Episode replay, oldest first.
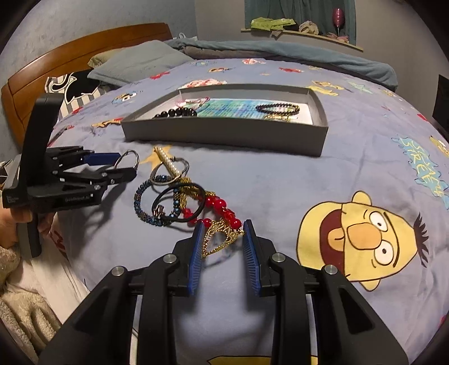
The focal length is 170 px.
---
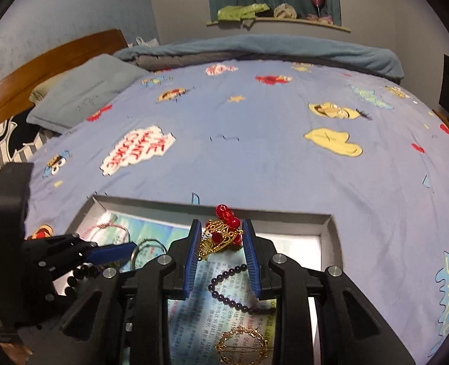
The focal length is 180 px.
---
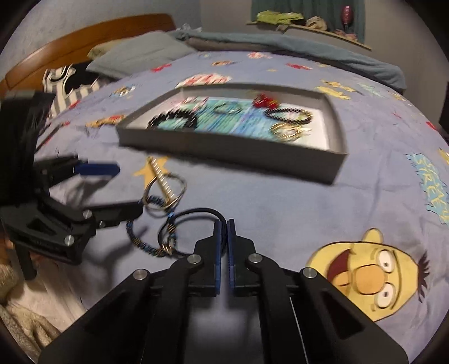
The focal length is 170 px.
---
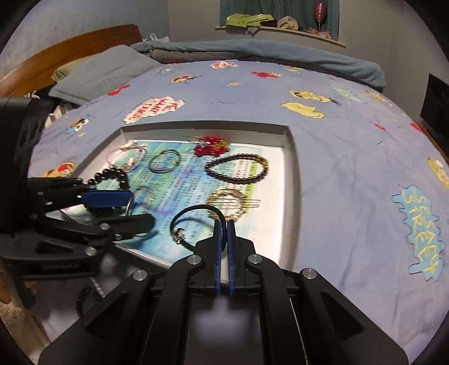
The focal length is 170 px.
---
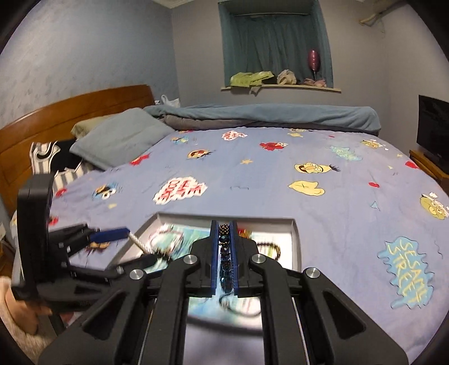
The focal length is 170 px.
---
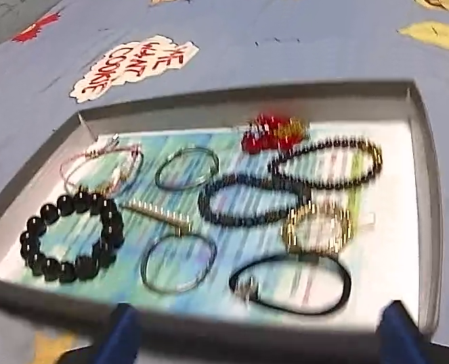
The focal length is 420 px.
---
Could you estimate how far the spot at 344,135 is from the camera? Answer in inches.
11.2 in
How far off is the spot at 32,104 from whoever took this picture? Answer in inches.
19.1 in
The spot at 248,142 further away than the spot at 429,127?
Yes
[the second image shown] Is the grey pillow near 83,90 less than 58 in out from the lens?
Yes
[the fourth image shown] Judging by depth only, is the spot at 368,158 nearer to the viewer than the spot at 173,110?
Yes
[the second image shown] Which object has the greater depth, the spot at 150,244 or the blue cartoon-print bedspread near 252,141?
The blue cartoon-print bedspread near 252,141
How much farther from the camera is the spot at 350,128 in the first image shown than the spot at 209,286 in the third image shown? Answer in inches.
5.6 in
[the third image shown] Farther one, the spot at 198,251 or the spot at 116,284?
The spot at 116,284
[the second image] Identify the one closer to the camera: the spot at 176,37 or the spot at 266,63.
The spot at 266,63
